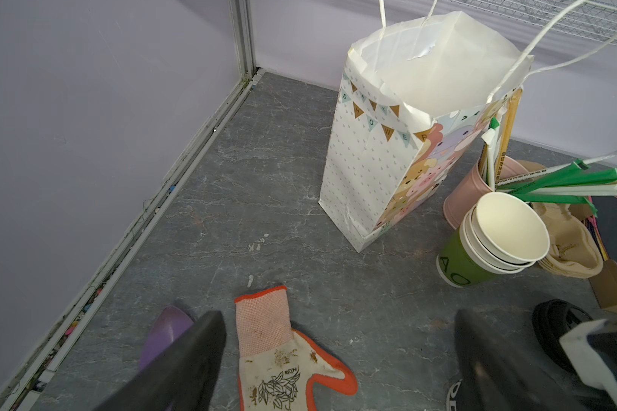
> If your gaze crosses the photo side to side and lands on the cup at pixel (471, 189) earlier than the purple scoop at pixel (172, 322), which edge is it heading toward, right or left?
Left
> If every pixel's x is replaced by the image width minus x, which side of the orange-and-white glove at pixel (282, 362) does the cup at pixel (471, 189) land on, right or left?
Left
> If this photo were flipped left to right, which half would the part of the gift bag at pixel (433, 72) appear in, right or left?
Left
> After rotating the image 180 degrees, would the cup at pixel (471, 189) be shown higher than the orange-and-white glove at pixel (282, 362)?
No
> Would it be wrong to say the gripper is to the left of the orange-and-white glove at pixel (282, 362) in the wrist camera image?
Yes
